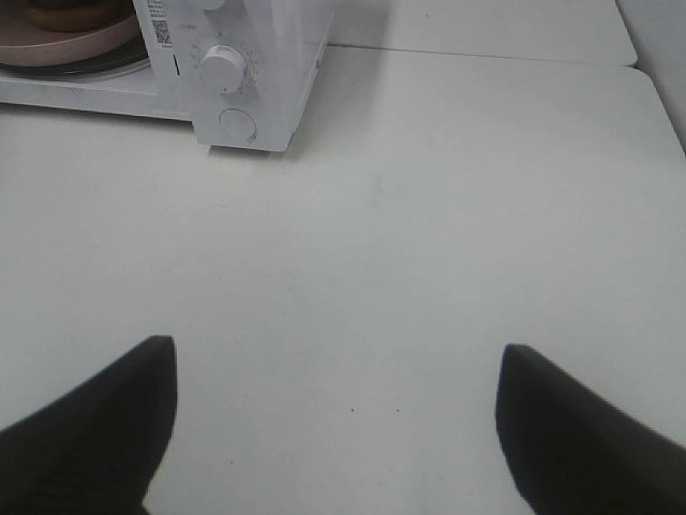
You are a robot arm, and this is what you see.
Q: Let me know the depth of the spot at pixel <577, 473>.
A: 4 inches
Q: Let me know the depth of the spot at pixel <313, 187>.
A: 20 inches
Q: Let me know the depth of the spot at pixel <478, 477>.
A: 13 inches
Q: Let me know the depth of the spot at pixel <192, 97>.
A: 20 inches
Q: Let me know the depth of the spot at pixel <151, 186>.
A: 20 inches
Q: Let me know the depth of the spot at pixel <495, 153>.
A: 21 inches
